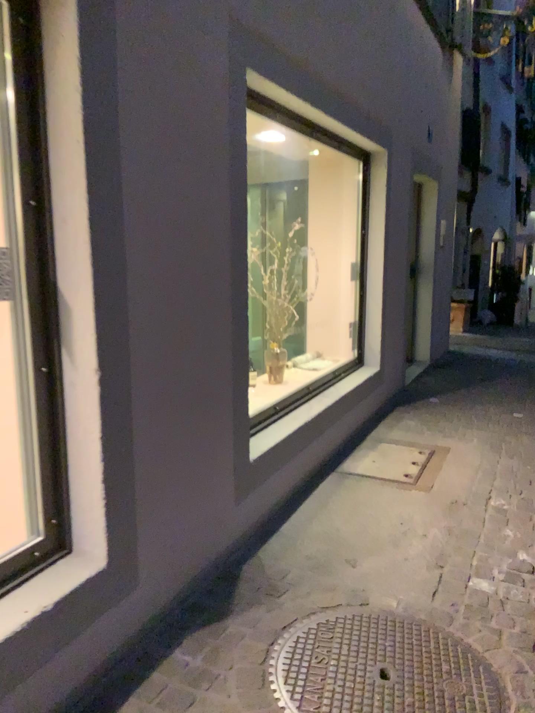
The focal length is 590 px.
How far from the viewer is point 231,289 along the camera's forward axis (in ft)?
8.09

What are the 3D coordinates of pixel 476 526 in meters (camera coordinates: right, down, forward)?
(1.02, 0.87, 2.89)

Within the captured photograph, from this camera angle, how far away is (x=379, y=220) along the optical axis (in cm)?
475

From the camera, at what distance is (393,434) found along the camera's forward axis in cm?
428

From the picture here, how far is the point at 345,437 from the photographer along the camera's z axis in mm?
4055

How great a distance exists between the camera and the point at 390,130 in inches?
188

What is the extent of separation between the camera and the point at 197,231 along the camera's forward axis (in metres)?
2.19

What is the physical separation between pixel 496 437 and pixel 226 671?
299 cm

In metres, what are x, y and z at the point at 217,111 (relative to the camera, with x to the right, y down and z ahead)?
(-0.19, -0.91, 2.27)

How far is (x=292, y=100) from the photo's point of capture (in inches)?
118

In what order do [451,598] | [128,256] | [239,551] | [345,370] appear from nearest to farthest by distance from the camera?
[128,256]
[451,598]
[239,551]
[345,370]

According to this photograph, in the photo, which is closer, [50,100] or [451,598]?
[50,100]

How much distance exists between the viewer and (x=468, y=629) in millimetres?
2115

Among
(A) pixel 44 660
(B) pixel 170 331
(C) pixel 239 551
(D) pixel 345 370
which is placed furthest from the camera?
(D) pixel 345 370

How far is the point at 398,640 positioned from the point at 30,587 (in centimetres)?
122

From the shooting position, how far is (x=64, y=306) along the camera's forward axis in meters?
1.77

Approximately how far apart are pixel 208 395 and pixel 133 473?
0.51 metres

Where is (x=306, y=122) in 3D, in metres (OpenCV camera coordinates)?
(0.23, -1.29, 3.39)

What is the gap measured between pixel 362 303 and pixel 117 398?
3.25 metres

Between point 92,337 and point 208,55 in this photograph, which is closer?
point 92,337

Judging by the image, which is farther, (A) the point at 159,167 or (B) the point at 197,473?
(B) the point at 197,473

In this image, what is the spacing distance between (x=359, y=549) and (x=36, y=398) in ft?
5.22

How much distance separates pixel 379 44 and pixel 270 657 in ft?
13.7
